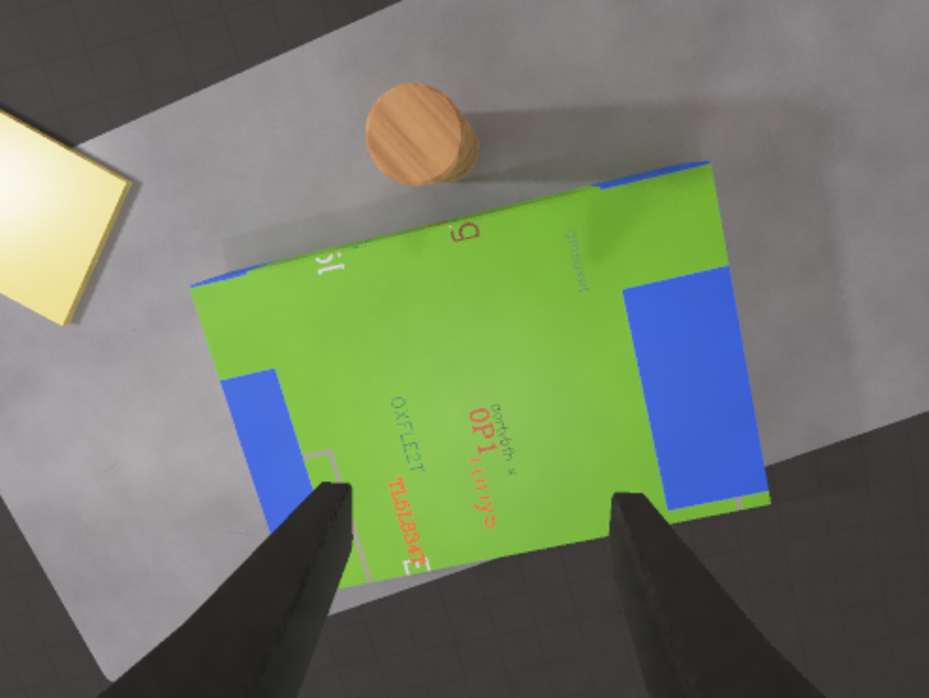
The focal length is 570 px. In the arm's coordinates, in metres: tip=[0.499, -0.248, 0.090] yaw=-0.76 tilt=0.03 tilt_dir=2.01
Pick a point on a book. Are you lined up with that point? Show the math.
Book: pixel (497, 373)
Where the gripper would land: (493, 363)
Gap right in the image ≈ 0.002 m
Gap up in the image ≈ -0.004 m
Image right, in the arm's axes = (cos(yaw), sin(yaw)) = (cos(-0.76), sin(-0.76)) = (0.725, -0.689)
Image up, in the arm's axes = (-sin(yaw), cos(yaw)) = (0.689, 0.725)
Move = gap right × image right + gap up × image up = 0.002 × (0.725, -0.689) + (-0.004) × (0.689, 0.725) = (-0.001, -0.004) m
Target = tip + move = (0.499, -0.248) + (-0.001, -0.004) = (0.498, -0.252) m
Length of the move = √((-0.001)² + (-0.004)²) = 0.004 m
Lined up (within 0.02 m)? 0.004 < 0.02, so yes
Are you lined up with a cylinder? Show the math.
Cylinder: pixel (420, 136)
Where the gripper would land: (493, 363)
Gap right in the image ≈ -0.021 m
Gap up in the image ≈ 0.082 m
Image right, in the arm's axes = (cos(yaw), sin(yaw)) = (cos(-0.76), sin(-0.76)) = (0.725, -0.689)
Image up, in the arm's axes = (-sin(yaw), cos(yaw)) = (0.689, 0.725)
Move = gap right × image right + gap up × image up = -0.021 × (0.725, -0.689) + 0.082 × (0.689, 0.725) = (0.041, 0.074) m
Target = tip + move = (0.499, -0.248) + (0.041, 0.074) = (0.540, -0.174) m
Length of the move = √(0.041² + 0.074²) = 0.085 m
Lined up (within 0.02 m)? 0.085 ≥ 0.02, so no
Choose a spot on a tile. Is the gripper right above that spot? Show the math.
Tile: pixel (19, 211)
Where the gripper would land: (493, 363)
Gap right in the image ≈ -0.207 m
Gap up in the image ≈ 0.051 m
Image right, in the arm's axes = (cos(yaw), sin(yaw)) = (cos(-0.76), sin(-0.76)) = (0.725, -0.689)
Image up, in the arm's axes = (-sin(yaw), cos(yaw)) = (0.689, 0.725)
Move = gap right × image right + gap up × image up = -0.207 × (0.725, -0.689) + 0.051 × (0.689, 0.725) = (-0.115, 0.180) m
Target = tip + move = (0.499, -0.248) + (-0.115, 0.180) = (0.384, -0.068) m
Length of the move = √((-0.115)² + 0.180²) = 0.214 m
Lined up (within 0.02 m)? 0.214 ≥ 0.02, so no
